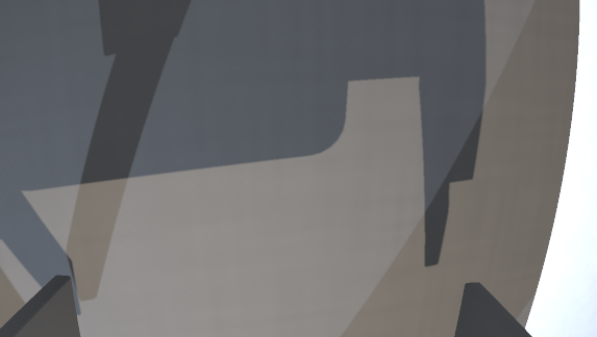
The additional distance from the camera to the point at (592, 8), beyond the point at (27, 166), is 35.0 in.
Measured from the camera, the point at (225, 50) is 4.1 in away.
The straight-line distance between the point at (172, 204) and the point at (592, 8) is 50.9 in.
